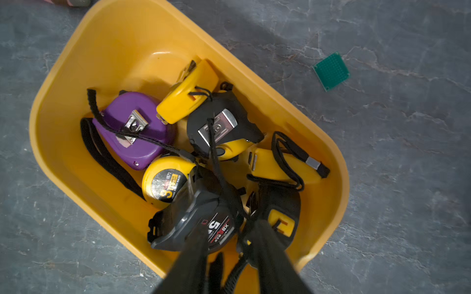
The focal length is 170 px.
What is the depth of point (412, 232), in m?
0.185
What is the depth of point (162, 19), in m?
0.141
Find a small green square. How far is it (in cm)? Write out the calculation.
Location: (331, 69)
Edges: (324, 58), (338, 83)
Size in the image = √((338 - 324)² + (83 - 58)²) = 29 px
Physical size ≈ 3.0 cm
Distance from the camera = focal length × physical size / size in the image = 170 × 3.0 / 29 = 17.6 cm
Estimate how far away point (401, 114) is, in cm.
18.0
